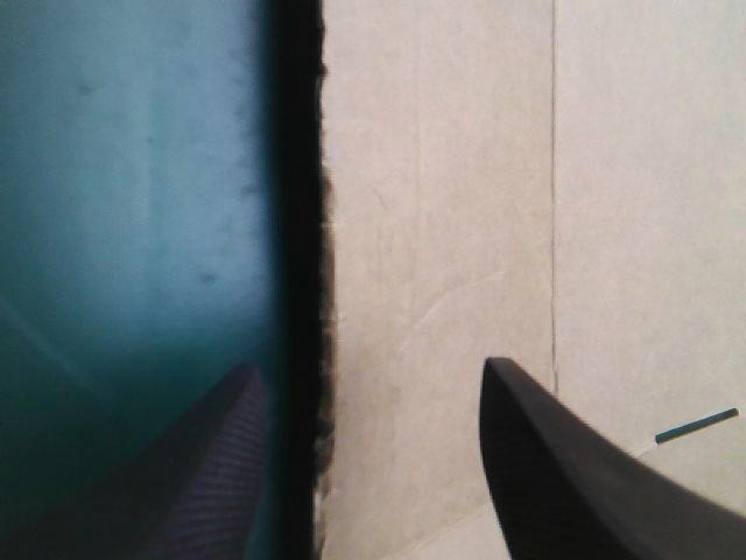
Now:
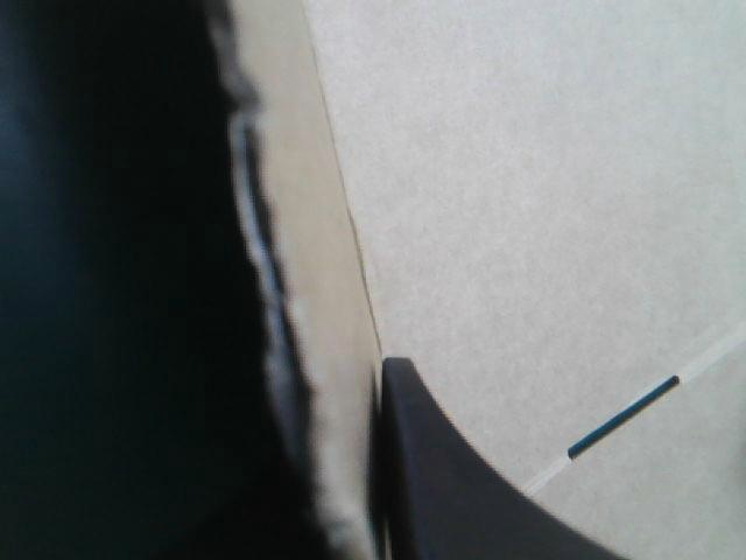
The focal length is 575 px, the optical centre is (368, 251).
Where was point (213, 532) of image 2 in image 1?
on the gripper
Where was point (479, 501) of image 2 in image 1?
on the gripper
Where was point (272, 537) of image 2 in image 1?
on the gripper
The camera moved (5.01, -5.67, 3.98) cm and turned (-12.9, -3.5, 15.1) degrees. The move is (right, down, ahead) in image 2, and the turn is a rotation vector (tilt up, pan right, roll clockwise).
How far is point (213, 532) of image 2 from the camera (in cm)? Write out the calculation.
Match in image 1: it moves with the camera, so can't triangulate
Estimated depth ≈ 6.3 cm
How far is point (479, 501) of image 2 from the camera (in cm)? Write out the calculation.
Match in image 1: it moves with the camera, so can't triangulate
Estimated depth ≈ 6.9 cm
